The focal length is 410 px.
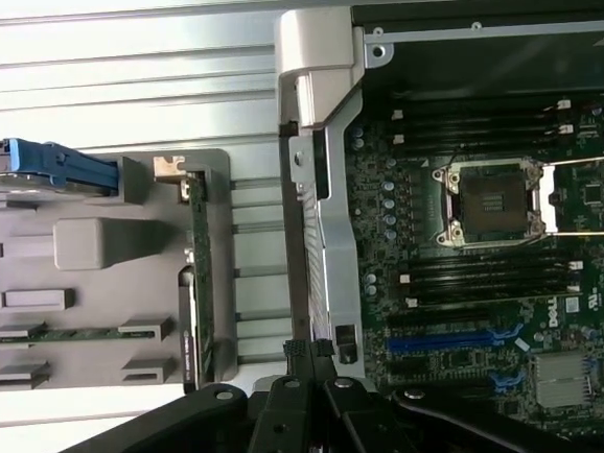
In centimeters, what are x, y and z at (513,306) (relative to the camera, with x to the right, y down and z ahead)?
(18.5, 7.0, 36.2)

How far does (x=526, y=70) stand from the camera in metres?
0.291

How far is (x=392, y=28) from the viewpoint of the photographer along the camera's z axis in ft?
0.671

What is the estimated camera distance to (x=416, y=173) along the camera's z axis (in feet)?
1.154

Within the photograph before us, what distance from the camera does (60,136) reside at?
1.190 feet

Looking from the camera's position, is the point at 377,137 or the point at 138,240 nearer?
the point at 138,240

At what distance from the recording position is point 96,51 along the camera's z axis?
1.188 ft

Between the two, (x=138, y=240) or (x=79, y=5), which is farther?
(x=79, y=5)

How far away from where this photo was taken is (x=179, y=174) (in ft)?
0.798

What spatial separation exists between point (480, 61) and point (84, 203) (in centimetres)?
30.3

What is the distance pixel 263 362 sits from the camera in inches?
14.67

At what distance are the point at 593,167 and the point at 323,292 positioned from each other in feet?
0.977

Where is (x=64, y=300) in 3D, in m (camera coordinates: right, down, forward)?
(-0.203, 0.063, 0.343)

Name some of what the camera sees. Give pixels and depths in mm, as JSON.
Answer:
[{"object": "holder", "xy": [94, 251], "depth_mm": 220}, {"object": "gpu", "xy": [201, 286], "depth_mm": 298}]

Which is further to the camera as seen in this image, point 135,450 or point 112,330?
point 112,330

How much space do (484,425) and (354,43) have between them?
17.7 centimetres

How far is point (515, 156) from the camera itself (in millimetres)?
360

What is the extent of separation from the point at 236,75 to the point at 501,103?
0.763 feet
